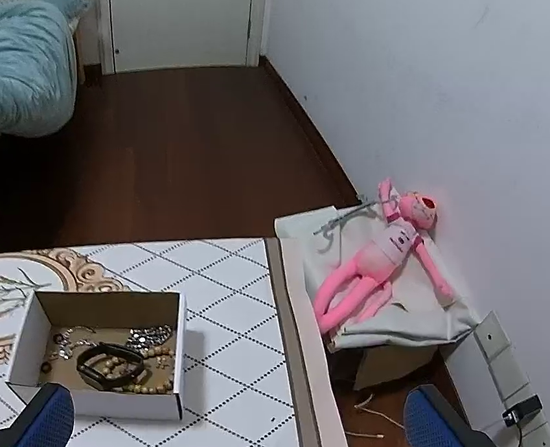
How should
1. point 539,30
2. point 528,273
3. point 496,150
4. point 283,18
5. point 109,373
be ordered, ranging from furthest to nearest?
1. point 283,18
2. point 496,150
3. point 528,273
4. point 539,30
5. point 109,373

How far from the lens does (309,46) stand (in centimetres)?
156.7

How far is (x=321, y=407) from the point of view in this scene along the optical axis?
0.410 meters

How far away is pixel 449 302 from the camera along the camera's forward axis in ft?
2.703

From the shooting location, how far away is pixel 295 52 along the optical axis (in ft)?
5.734

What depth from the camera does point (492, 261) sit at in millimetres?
718

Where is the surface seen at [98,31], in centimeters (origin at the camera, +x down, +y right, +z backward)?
(-111.0, -94.8, -190.6)

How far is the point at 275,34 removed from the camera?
78.52 inches

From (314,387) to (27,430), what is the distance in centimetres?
39.8

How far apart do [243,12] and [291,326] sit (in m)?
2.071

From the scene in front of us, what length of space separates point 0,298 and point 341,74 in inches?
48.86

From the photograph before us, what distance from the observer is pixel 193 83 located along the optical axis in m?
2.060

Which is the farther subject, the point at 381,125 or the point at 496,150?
the point at 381,125

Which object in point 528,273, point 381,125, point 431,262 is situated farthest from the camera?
point 381,125

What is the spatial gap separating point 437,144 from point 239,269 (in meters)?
0.594

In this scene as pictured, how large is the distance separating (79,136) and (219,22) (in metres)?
1.059

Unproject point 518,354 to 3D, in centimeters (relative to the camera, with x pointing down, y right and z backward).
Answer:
(23.1, 47.6, -63.8)

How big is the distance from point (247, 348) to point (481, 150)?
1.991 ft

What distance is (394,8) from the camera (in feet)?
3.089

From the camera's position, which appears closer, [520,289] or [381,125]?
[520,289]

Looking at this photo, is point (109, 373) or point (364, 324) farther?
point (364, 324)

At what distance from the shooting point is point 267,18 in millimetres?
2078

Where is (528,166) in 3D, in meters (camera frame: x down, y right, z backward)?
(-0.115, 0.454, -0.608)
